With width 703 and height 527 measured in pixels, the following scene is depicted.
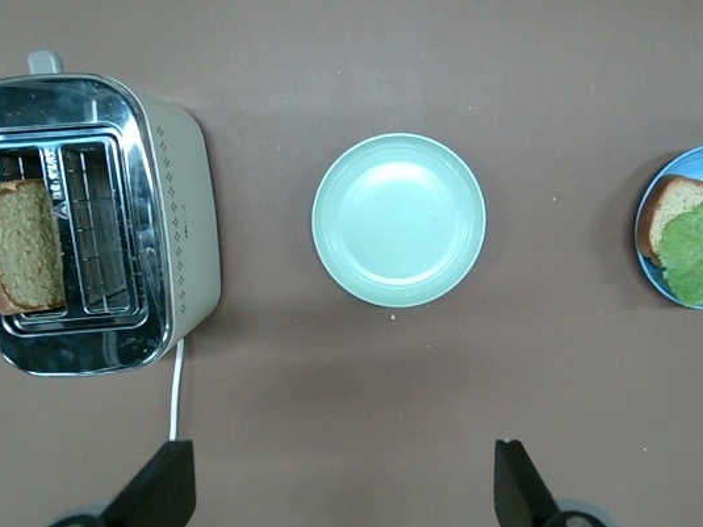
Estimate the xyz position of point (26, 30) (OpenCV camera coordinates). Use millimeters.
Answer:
(-357, -256, 573)

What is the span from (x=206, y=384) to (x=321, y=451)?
6.52 inches

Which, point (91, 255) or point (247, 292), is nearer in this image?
point (91, 255)

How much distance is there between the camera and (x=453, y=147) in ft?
1.930

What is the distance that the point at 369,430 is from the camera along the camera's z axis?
2.107ft

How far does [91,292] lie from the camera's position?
439mm

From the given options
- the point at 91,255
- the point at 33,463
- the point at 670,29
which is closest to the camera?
the point at 91,255

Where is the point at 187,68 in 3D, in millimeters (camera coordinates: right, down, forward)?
(-184, -219, 578)

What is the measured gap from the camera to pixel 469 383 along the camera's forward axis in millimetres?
632

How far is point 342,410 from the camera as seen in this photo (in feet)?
2.095

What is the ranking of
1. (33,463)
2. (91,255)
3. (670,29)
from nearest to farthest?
1. (91,255)
2. (670,29)
3. (33,463)

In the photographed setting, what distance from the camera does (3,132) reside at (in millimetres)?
410

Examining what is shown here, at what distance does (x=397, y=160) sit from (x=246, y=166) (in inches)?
6.87

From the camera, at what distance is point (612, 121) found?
0.582 meters

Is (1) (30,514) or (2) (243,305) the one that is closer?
(2) (243,305)

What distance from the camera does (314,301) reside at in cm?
61.8

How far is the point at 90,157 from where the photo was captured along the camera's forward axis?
0.432 metres

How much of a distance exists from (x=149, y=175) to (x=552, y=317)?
1.570 feet

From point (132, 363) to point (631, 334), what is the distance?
0.567 metres

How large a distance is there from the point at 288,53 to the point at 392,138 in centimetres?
15.2

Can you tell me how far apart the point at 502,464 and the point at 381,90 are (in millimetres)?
508

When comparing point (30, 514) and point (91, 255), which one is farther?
point (30, 514)

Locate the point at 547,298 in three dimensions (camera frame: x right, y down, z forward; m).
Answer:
(0.241, 0.044, 0.614)
